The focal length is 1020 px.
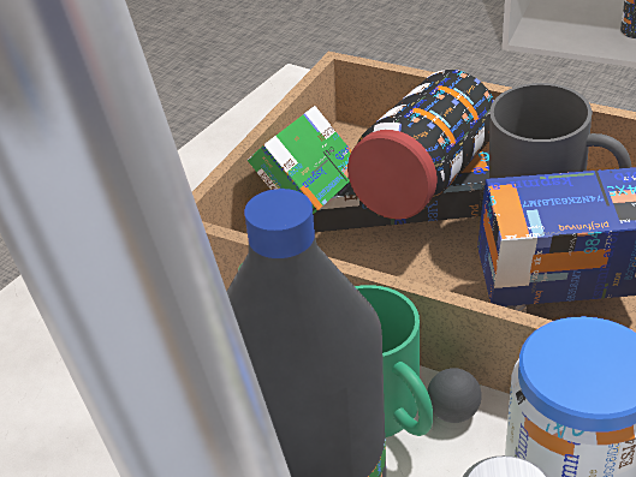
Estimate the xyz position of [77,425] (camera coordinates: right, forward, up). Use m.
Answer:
(-0.182, 0.771, -0.142)

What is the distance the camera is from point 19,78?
0.880 feet

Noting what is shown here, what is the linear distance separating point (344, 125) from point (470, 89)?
20.6 centimetres

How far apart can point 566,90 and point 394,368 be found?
0.951ft

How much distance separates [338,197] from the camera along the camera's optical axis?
0.905 meters

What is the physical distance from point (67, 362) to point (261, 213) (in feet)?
0.446

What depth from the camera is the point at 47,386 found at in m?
0.805

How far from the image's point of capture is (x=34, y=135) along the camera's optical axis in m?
0.277

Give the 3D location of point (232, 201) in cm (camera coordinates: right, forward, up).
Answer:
(-7.6, 91.0, 3.3)

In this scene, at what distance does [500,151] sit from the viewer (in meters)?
0.815

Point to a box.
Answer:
[304, 159]

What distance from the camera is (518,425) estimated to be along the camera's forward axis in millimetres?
601

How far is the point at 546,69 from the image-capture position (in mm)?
2478

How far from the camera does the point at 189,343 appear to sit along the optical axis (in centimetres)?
32.9

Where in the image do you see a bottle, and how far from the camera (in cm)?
(316,370), 46.6 cm

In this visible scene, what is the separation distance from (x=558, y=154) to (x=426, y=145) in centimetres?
10.3
